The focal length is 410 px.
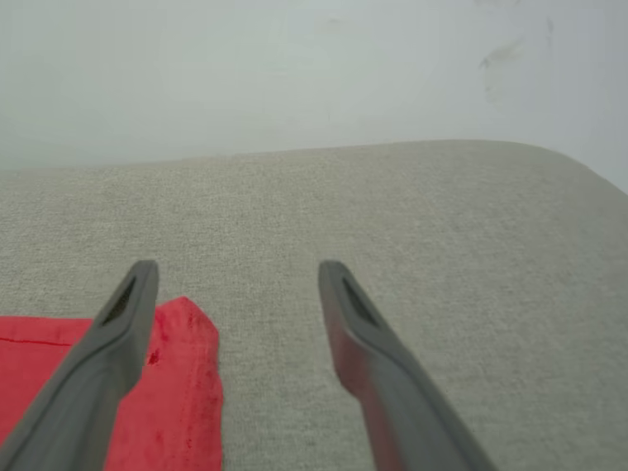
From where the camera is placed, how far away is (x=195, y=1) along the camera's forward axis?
42.1cm

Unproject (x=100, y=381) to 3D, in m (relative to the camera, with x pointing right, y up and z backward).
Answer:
(-0.039, -0.027, -0.067)

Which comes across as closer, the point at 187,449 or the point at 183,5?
the point at 187,449

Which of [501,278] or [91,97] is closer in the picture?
[501,278]

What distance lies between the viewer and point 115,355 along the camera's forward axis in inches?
2.85

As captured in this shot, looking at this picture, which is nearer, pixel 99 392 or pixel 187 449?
pixel 99 392

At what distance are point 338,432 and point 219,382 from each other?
0.173 ft

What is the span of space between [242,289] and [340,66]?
14.71 inches

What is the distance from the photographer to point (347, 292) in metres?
0.097

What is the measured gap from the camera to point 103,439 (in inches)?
2.52

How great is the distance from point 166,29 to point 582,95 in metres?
0.531

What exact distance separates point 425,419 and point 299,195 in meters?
0.234

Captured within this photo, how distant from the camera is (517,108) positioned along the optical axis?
0.584 m

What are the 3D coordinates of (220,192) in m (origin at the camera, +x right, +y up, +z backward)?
(-0.070, 0.033, -0.296)

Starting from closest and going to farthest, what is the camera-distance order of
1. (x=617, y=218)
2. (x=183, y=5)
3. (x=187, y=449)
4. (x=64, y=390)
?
(x=64, y=390) < (x=187, y=449) < (x=617, y=218) < (x=183, y=5)

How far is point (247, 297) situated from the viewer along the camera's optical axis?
21.0cm

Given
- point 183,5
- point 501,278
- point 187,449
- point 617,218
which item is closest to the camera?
point 187,449

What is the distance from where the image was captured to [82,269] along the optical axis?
215mm

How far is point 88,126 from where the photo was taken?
472mm

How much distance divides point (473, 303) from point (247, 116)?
37.9 centimetres

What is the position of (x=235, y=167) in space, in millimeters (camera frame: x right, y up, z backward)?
(-67, 58, -338)

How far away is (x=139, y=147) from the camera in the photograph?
0.503m

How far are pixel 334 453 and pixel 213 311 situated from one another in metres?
0.086
